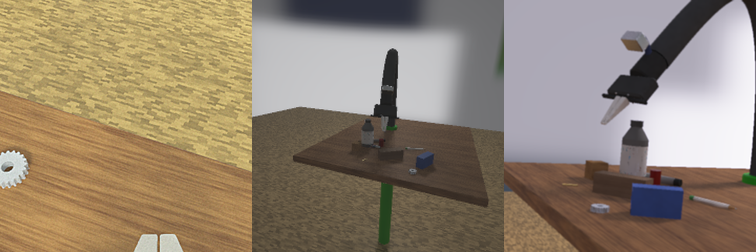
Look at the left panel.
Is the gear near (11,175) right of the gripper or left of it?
For the gear near (11,175), it's left.
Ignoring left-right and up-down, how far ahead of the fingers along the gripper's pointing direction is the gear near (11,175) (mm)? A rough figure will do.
145 millimetres.
